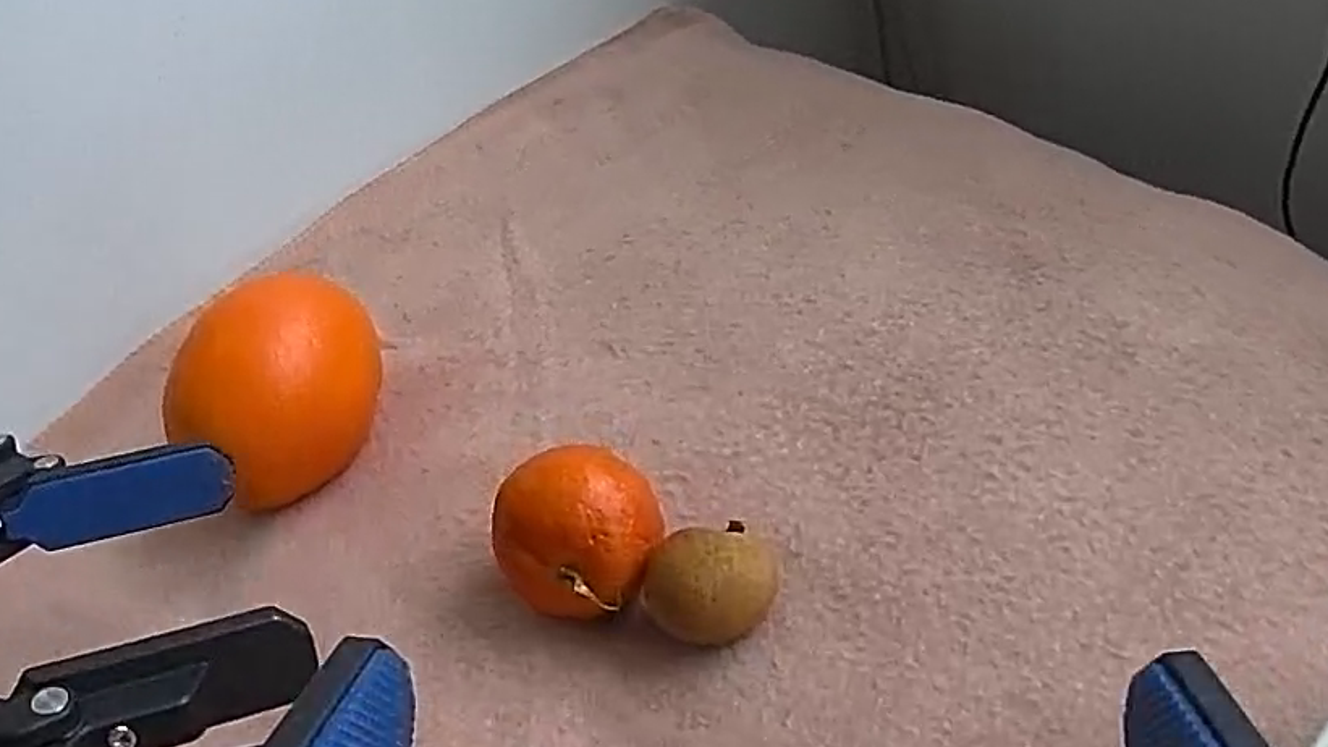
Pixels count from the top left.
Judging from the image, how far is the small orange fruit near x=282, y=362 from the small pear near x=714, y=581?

0.141m.

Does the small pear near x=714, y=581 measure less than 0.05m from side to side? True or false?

True.

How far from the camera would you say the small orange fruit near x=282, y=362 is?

0.257m.

